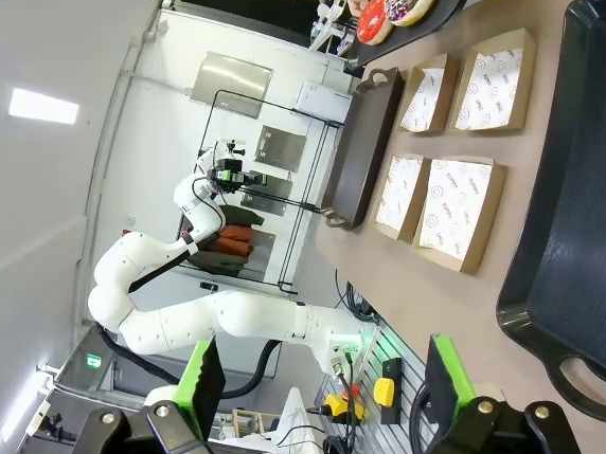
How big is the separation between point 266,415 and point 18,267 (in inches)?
102.65

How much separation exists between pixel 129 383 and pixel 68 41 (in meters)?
3.560

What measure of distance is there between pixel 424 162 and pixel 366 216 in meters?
0.250

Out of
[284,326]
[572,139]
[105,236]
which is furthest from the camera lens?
[105,236]

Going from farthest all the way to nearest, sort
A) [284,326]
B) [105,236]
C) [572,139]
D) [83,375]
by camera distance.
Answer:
[105,236] → [83,375] → [284,326] → [572,139]

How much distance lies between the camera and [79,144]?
118.98 inches

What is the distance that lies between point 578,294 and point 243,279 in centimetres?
414.7

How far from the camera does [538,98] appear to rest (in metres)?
0.389

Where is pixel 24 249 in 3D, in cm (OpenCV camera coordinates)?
(-211.4, 15.0, 237.6)

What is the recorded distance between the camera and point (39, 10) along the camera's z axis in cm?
174.9

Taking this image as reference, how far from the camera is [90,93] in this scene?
2.944 meters

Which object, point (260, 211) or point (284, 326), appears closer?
point (284, 326)

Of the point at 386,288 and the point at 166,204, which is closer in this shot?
the point at 386,288

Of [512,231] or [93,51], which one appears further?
[93,51]

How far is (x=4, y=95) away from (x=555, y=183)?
8.559 ft

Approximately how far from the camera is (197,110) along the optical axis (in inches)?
156.44

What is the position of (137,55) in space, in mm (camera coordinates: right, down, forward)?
(-1817, -1881, 3645)

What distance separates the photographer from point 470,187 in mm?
477

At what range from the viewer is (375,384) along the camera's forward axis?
853mm

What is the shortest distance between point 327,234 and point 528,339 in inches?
29.89

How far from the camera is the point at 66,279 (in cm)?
324.2

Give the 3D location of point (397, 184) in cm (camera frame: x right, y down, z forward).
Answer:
(17.0, -7.7, 67.2)

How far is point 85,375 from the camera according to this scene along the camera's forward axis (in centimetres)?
321.3
